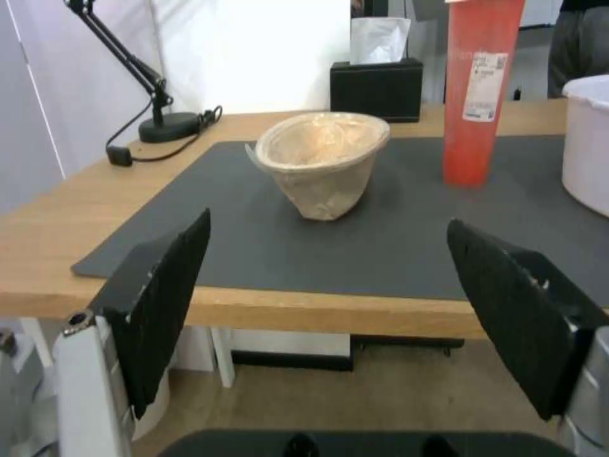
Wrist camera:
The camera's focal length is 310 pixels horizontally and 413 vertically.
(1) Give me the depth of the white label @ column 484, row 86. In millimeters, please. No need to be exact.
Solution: 355 millimetres
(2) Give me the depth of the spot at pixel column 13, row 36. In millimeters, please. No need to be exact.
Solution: 833 millimetres
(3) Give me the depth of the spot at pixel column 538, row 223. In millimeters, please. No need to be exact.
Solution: 327 millimetres
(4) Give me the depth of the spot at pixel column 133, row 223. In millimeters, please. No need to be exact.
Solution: 395 millimetres
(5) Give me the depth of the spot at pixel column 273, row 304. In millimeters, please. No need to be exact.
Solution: 271 millimetres
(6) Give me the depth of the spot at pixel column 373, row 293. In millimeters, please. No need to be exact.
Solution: 270 millimetres
